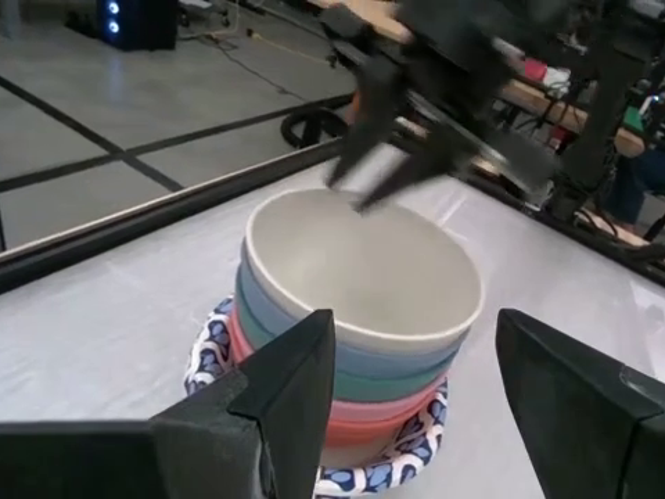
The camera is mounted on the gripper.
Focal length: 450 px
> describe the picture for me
a stack of pastel bowls sits on a blue and white patterned plate on a pale tabletop, with black gripper jaws in the foreground and a blurry dark robot arm behind.
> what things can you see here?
a stack of colourful bowls, a patterned plate, a pale table, black gripper fingers and another blurry dark gripper or arm.
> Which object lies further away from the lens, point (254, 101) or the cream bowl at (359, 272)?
Point (254, 101)
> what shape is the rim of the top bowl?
round
